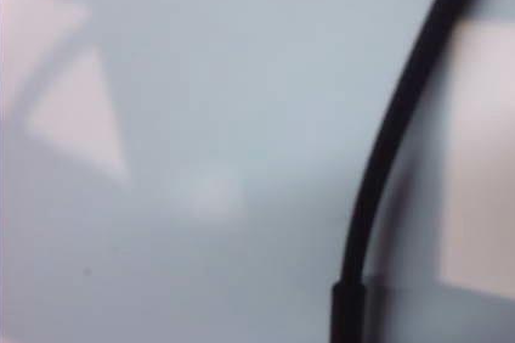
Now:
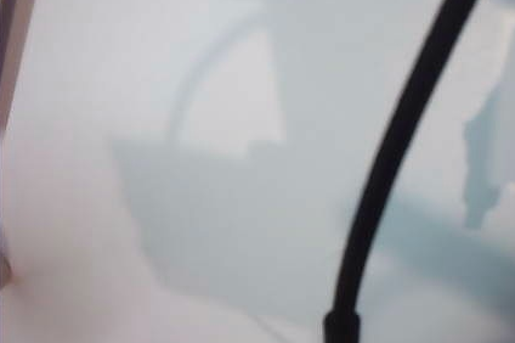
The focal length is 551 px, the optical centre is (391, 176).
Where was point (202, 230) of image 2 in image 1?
out of view
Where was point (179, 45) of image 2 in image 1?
out of view
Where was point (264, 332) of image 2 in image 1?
out of view
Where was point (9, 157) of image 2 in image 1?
out of view
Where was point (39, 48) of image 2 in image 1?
out of view
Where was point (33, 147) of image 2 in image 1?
out of view
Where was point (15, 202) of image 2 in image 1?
out of view
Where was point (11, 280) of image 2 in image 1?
out of view
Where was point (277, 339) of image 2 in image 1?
out of view
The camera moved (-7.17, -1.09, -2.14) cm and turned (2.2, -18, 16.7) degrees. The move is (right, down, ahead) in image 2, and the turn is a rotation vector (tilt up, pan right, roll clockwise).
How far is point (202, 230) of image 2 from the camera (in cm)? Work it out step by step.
In image 1: out of view, so can't triangulate
Estimated depth ≈ 19.6 cm
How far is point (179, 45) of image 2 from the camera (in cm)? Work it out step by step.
In image 1: out of view, so can't triangulate
Estimated depth ≈ 15.2 cm
